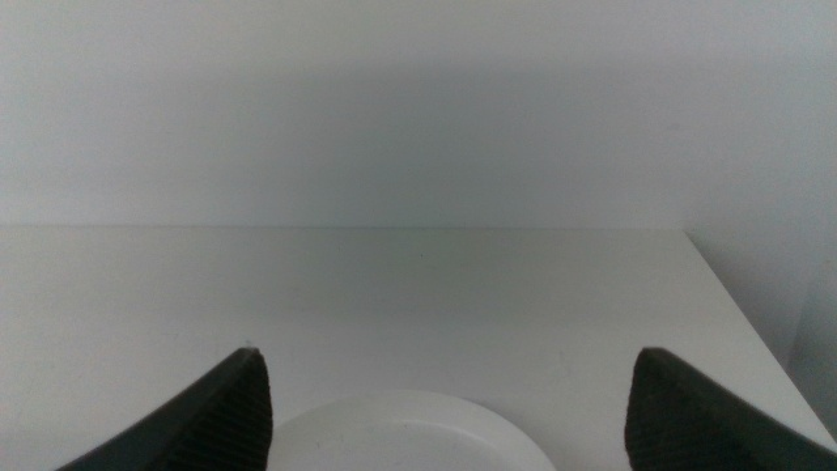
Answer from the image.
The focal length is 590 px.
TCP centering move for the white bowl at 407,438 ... left: 0.5in; down: 6.6in
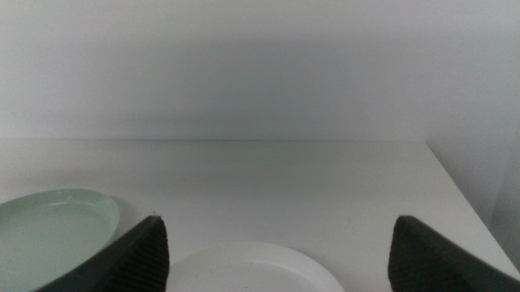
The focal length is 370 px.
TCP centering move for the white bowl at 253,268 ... left: 0.5in; down: 6.5in
